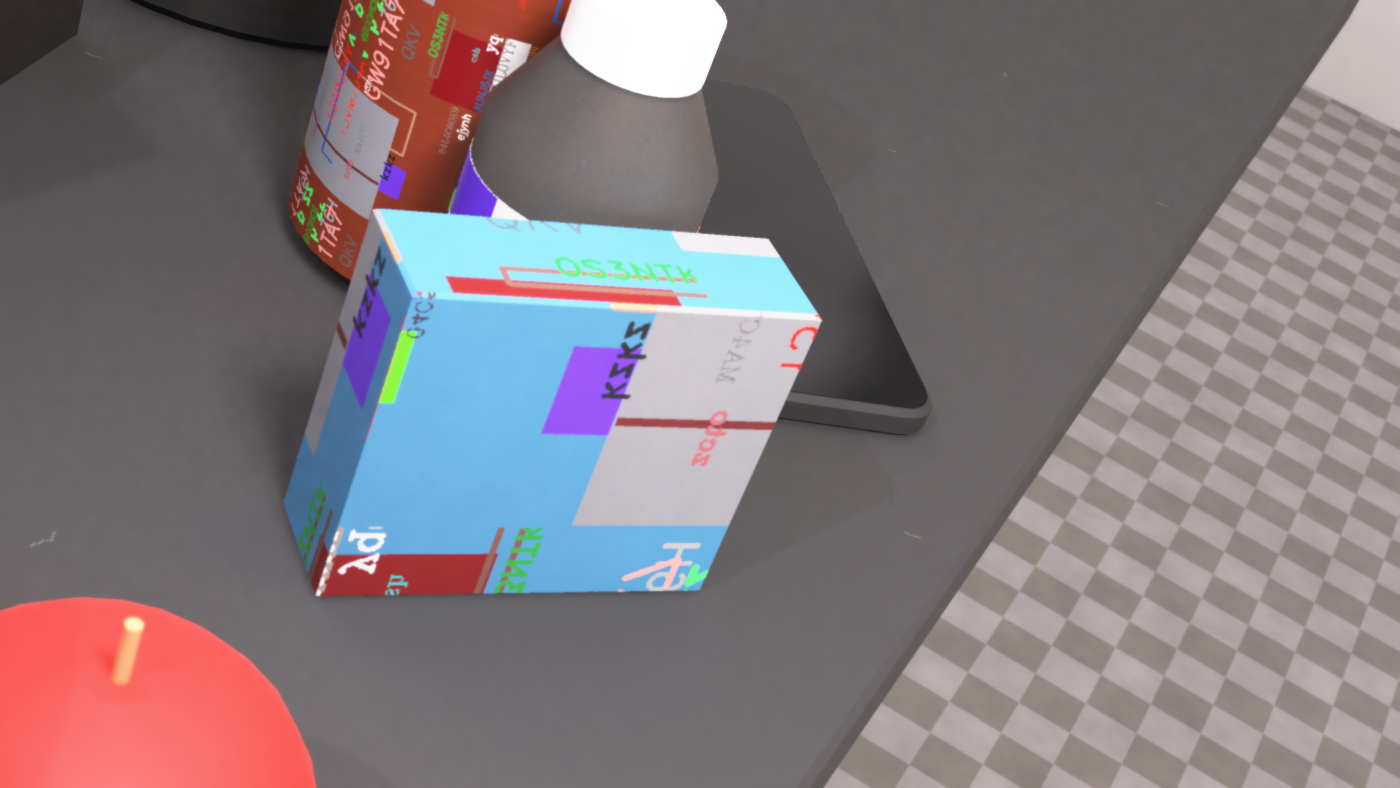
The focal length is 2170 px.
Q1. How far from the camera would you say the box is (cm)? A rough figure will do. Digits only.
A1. 40

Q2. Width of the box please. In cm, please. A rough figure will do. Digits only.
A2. 9

